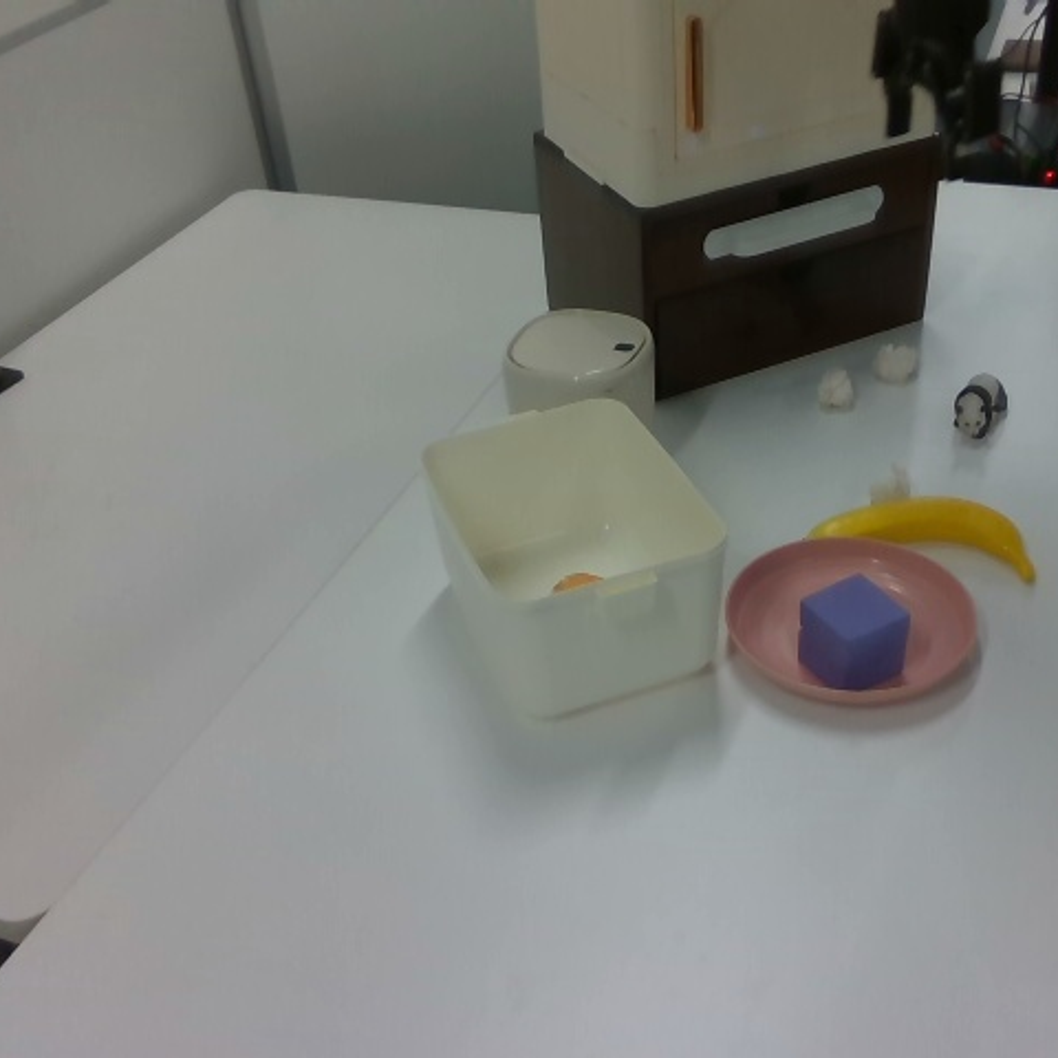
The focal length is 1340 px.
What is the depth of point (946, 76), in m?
1.058
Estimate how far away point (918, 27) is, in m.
1.037
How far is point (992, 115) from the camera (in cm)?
104.9
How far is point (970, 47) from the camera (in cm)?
104.4
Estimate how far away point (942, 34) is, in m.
1.033
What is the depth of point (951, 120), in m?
1.069
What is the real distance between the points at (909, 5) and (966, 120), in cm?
9.8
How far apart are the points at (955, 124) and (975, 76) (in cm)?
5.0
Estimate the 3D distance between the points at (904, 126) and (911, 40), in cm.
9.3
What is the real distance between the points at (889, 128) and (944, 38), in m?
0.133
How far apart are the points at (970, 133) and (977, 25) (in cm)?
8.0
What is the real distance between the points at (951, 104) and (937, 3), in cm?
8.2
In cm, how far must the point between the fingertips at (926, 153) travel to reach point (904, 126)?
4.4
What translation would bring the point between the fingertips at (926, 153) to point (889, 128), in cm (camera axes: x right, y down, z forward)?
-2.7, -2.8, 2.4
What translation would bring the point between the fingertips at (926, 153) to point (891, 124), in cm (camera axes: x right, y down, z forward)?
-2.5, -3.1, 2.2
